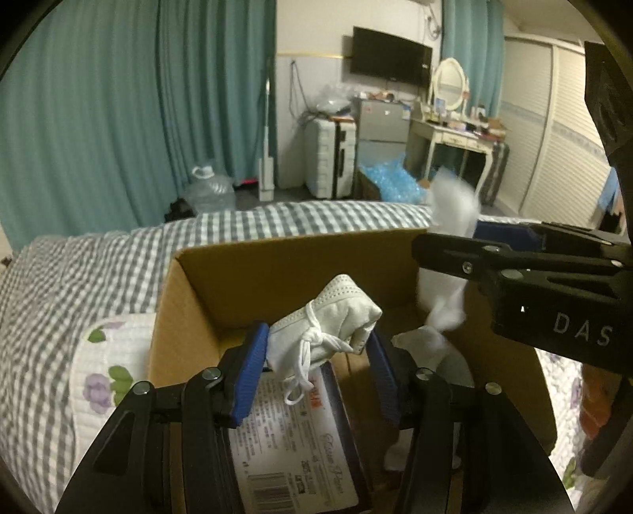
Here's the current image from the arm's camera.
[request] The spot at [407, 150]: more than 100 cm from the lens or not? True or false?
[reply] True
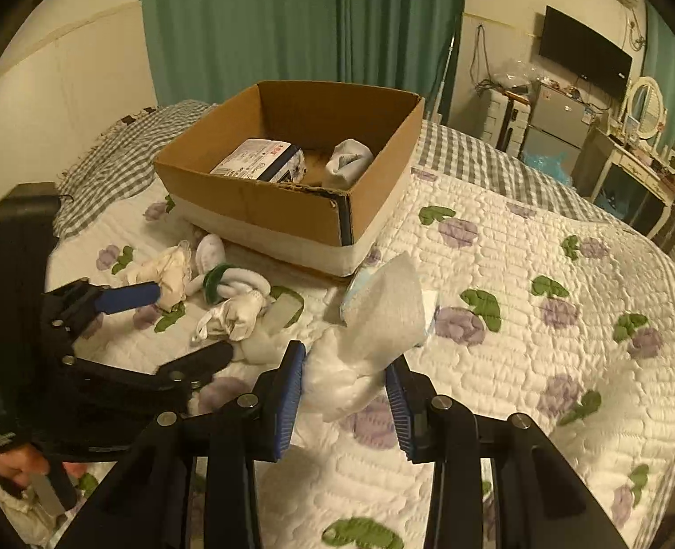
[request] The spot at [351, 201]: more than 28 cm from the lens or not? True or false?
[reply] False
